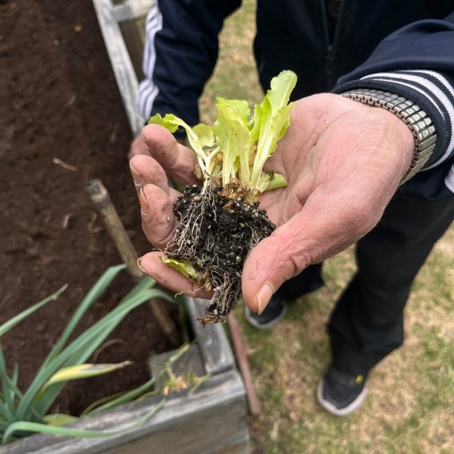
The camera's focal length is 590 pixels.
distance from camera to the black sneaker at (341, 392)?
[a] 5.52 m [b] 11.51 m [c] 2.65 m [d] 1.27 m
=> d
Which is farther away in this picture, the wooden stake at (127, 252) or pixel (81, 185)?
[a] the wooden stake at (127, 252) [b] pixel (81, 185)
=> b
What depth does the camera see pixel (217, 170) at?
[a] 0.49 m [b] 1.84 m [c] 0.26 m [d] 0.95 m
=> d
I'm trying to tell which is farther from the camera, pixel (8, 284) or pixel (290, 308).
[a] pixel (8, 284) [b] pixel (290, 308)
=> b
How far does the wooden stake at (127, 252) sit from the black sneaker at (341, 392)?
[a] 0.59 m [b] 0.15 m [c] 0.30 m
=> a
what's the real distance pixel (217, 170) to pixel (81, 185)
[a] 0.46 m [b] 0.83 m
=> a
